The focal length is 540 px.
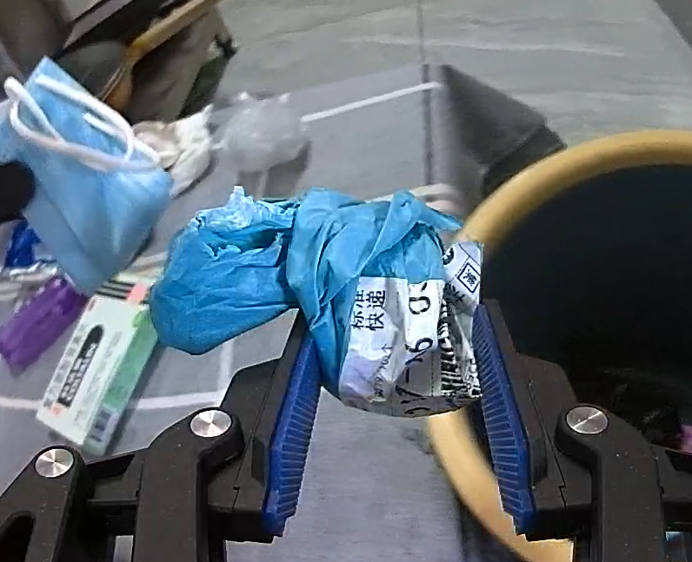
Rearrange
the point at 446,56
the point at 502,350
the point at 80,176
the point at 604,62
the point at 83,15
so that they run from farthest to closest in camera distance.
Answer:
the point at 83,15 → the point at 446,56 → the point at 604,62 → the point at 80,176 → the point at 502,350

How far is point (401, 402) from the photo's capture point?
0.112 m

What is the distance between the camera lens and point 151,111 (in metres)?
0.795

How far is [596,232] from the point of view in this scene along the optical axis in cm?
31.7

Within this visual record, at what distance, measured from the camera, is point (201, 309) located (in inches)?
4.67

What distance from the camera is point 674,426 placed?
353 mm

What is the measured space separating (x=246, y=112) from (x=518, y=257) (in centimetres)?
23.3

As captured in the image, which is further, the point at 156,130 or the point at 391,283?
the point at 156,130

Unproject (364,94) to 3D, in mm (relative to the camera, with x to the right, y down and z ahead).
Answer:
(15, -160, 440)

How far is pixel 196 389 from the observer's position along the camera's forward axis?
32.7 cm

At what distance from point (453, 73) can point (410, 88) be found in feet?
0.158

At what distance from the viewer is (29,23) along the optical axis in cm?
91.4

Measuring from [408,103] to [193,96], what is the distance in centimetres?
73.3

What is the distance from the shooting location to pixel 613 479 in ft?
0.213

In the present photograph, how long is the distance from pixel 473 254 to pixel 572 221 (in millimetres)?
213

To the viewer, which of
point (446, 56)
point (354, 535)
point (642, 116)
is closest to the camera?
point (354, 535)

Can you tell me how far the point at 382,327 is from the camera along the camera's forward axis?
11.1 centimetres

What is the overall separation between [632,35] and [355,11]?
0.569 metres

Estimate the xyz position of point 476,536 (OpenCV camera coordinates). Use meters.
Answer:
(0.058, 0.124, 0.229)

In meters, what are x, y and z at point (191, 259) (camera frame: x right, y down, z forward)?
(-0.035, -0.004, 0.119)

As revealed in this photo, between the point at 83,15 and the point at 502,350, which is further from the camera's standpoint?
the point at 83,15

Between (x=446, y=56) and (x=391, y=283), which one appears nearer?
(x=391, y=283)

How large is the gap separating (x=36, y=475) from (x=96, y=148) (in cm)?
13.6
